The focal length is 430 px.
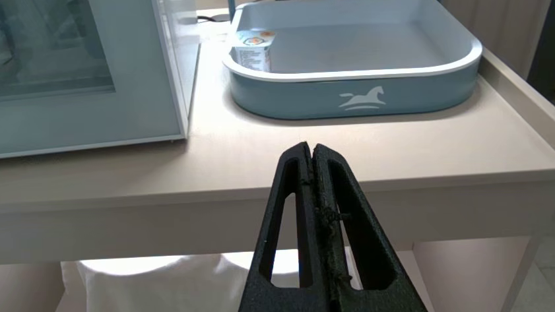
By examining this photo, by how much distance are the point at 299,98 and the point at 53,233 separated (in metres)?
0.320

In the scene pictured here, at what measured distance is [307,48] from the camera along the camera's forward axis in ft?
2.422

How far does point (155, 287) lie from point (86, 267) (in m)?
0.117

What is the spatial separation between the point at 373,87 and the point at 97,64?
1.005ft

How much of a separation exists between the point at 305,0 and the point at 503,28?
56.1 cm

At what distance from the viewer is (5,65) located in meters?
0.433

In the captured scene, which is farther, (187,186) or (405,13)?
(405,13)

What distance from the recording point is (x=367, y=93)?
52.0 cm

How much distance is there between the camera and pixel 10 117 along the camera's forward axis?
459mm

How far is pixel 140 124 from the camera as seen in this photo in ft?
1.567

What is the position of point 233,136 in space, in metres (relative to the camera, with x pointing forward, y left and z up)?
(0.513, 0.053, 0.023)

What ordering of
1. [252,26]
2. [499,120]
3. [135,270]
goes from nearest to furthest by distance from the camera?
[499,120], [135,270], [252,26]

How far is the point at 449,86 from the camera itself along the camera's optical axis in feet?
1.721

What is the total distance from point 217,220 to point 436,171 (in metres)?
0.234

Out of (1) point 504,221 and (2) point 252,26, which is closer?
(1) point 504,221

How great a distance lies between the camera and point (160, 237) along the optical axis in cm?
47.2

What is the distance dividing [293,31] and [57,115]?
0.464 m

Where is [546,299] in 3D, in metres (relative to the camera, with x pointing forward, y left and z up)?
(1.287, -0.830, -0.442)

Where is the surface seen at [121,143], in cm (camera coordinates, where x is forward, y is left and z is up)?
(48.6, 17.7, 1.4)

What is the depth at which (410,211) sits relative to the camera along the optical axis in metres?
0.458

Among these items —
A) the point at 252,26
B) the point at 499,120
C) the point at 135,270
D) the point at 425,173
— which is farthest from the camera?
the point at 252,26

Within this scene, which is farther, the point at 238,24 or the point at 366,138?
the point at 238,24

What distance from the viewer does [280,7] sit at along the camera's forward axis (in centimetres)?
79.4
